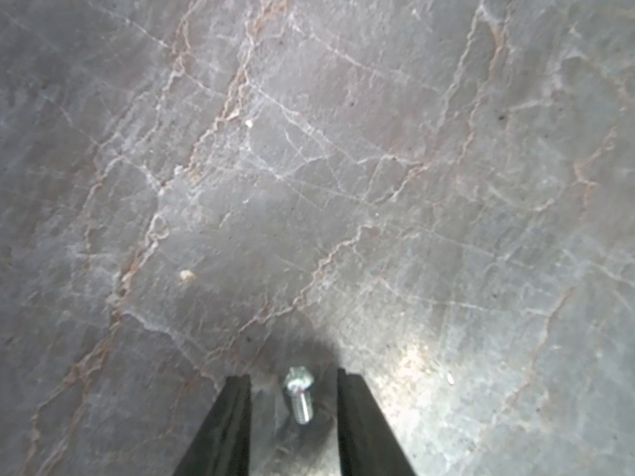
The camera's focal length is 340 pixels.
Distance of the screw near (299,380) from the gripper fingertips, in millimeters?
I estimate 6mm.

